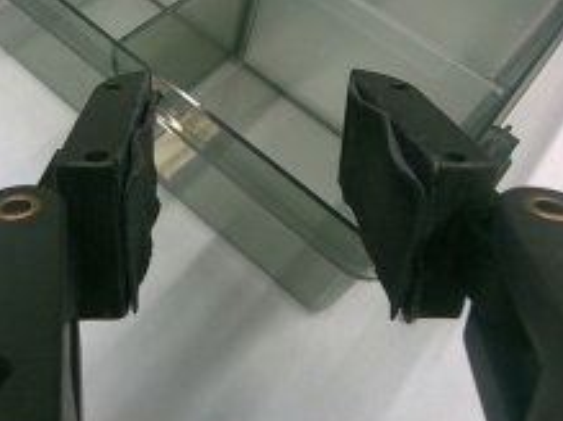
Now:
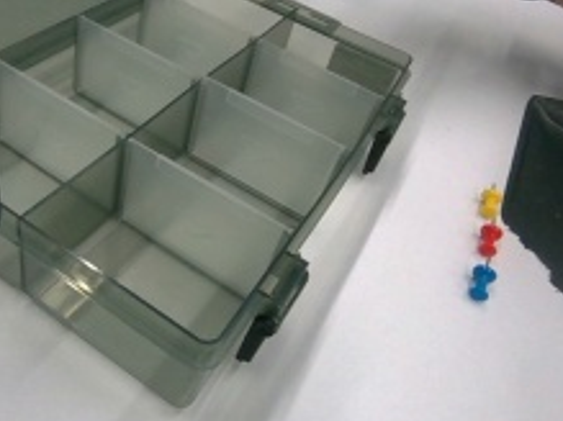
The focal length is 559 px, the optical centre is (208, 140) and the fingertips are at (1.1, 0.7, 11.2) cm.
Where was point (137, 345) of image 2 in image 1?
[264, 226]
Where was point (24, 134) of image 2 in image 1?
out of view
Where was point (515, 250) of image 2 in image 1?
out of view
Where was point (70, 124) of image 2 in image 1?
out of view
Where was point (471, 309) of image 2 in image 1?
out of view
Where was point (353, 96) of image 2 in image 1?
out of view
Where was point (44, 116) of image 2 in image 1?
out of view
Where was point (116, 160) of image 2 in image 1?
out of view
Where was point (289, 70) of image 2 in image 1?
out of view
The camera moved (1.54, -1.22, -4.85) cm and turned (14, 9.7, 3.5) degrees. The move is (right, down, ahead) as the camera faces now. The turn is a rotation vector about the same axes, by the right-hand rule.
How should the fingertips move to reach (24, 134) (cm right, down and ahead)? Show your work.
In image 1: out of view, so can't triangulate
Depth ≈ 21.7 cm
Right of the camera = (x - centre x) · depth / focal length = (24 - 208) · 21.7 / 559 = -7.1 cm
Down from the camera = (y - centre y) · depth / focal length = (134 - 140) · 21.7 / 559 = -0.2 cm
Offset = (right, down, depth) - fingertips = (-7.1, -0.2, 21.7) - (1.1, 0.7, 11.2) = (-8.2, -0.9, 10.5) cm
Would the fingertips close on that exact spot? no
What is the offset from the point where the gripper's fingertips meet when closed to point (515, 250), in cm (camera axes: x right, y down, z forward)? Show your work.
In image 1: out of view, so can't triangulate
Depth ≈ 24.5 cm
Right of the camera ≈ 13.6 cm
Down from the camera ≈ 4.9 cm
Offset = (right, down, depth) - fingertips = (13.6, 4.9, 24.5) - (1.1, 0.7, 11.2) = (12.5, 4.2, 13.3) cm
Would the fingertips close on that exact spot? no
